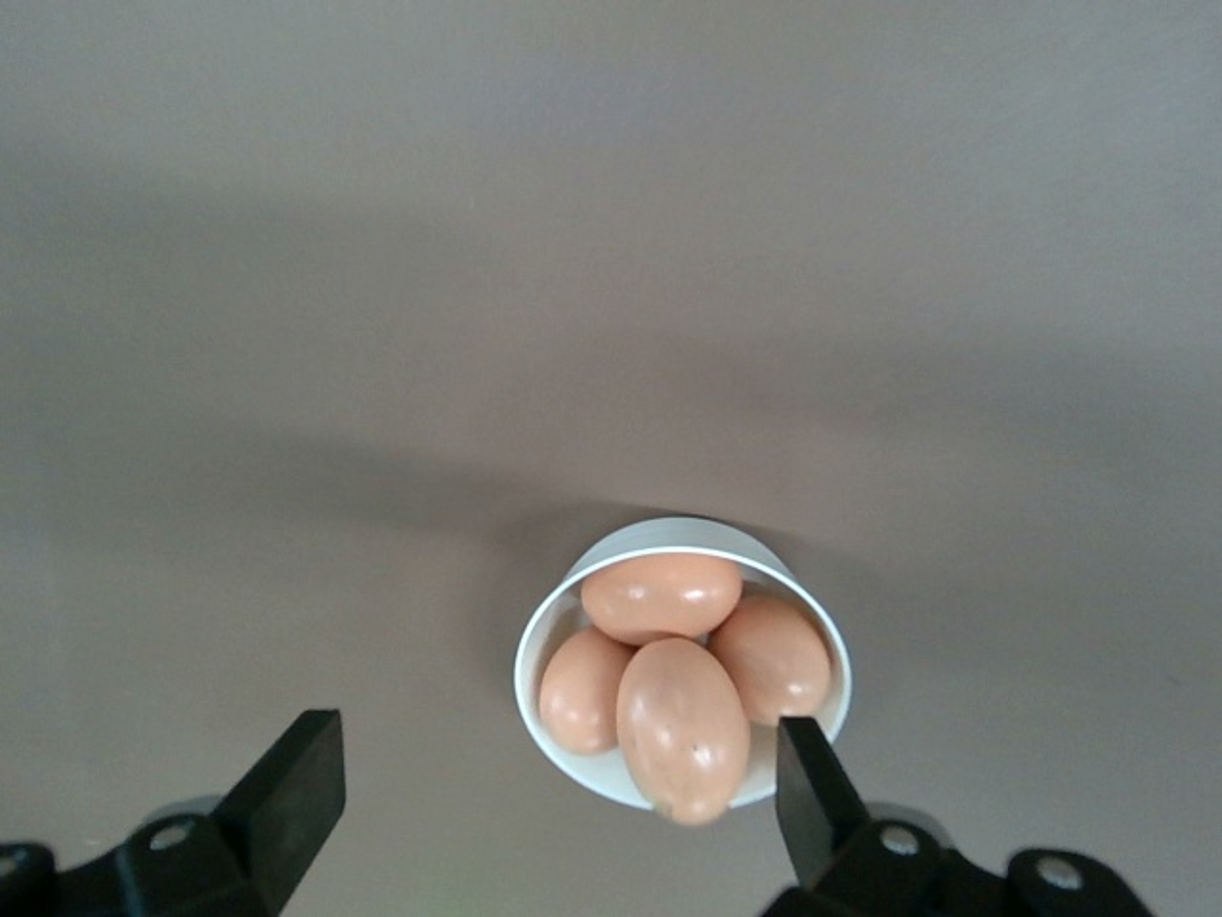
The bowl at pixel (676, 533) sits 10 in from the camera.
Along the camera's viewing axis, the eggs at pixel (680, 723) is 9 in out.
